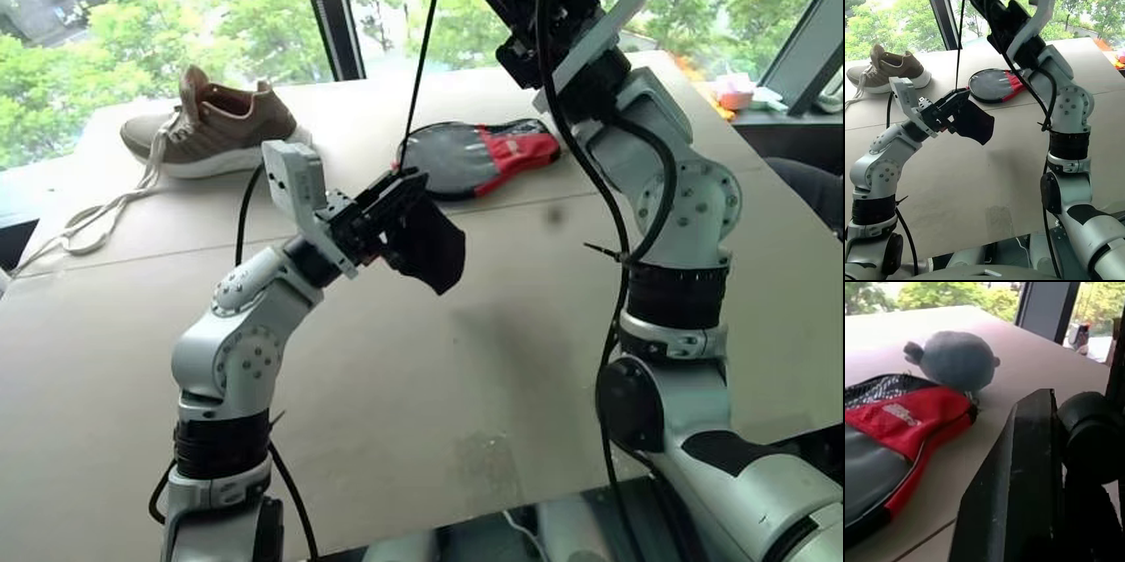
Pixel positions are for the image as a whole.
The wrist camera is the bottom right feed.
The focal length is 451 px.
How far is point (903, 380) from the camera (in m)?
0.456
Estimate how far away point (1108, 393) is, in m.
0.090
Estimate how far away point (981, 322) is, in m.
0.803
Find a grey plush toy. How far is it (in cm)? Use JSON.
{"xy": [955, 357], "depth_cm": 48.3}
